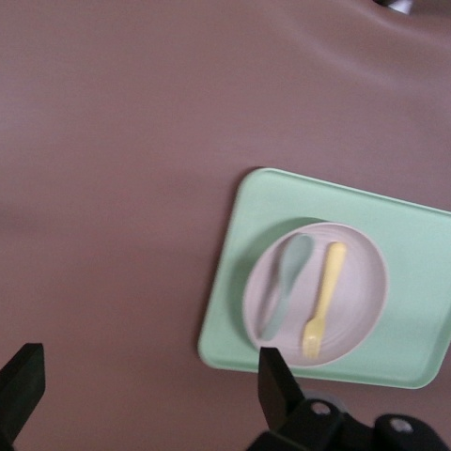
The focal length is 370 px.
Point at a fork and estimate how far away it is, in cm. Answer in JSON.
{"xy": [335, 253], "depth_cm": 46.5}
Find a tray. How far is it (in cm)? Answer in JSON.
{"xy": [426, 241], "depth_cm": 50.1}
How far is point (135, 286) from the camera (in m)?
0.446
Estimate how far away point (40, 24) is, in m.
0.368
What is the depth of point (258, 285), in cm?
45.5
